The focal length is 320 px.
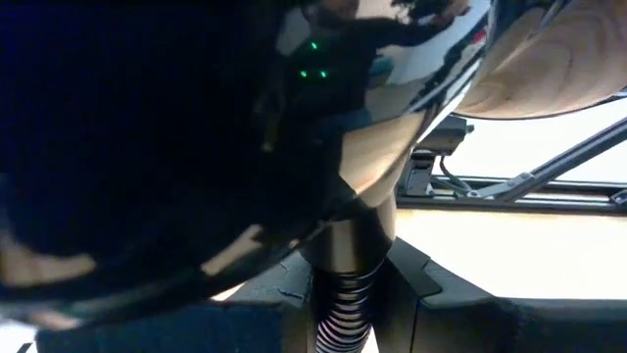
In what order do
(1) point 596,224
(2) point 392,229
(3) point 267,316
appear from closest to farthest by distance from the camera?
1. (3) point 267,316
2. (2) point 392,229
3. (1) point 596,224

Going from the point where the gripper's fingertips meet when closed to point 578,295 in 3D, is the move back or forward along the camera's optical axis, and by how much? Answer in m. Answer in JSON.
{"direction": "forward", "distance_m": 0.222}

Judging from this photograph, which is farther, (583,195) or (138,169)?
(583,195)

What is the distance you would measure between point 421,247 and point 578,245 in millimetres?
204

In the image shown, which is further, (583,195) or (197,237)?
(583,195)

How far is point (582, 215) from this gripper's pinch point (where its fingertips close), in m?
0.49

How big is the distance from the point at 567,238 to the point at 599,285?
68 mm

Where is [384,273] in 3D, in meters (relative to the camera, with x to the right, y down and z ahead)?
(0.016, 0.022, 0.075)

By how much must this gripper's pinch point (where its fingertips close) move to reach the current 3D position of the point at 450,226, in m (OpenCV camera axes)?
(0.159, 0.041, 0.288)

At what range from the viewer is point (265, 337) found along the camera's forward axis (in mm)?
36

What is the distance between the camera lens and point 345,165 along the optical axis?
0.199 feet

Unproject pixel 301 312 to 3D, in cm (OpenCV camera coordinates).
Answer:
(-0.2, 2.1, 4.9)

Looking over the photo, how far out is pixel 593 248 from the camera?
388mm

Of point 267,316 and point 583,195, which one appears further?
point 583,195

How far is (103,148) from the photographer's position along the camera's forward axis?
0.05 m

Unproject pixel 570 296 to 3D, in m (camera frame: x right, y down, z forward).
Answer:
(0.268, 0.123, 0.329)

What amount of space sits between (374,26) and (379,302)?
0.206 ft

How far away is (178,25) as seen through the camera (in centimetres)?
4.4

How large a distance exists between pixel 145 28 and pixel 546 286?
42.2cm

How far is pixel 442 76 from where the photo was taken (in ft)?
0.20

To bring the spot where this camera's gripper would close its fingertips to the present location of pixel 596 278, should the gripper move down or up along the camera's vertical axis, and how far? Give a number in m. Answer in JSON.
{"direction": "down", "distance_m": 0.093}

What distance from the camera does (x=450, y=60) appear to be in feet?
0.20

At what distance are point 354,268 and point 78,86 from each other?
0.212 ft

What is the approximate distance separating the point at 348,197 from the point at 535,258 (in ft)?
1.32

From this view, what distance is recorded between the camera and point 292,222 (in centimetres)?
6.2

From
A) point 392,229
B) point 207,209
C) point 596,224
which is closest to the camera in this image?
point 207,209

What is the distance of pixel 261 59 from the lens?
0.160 feet
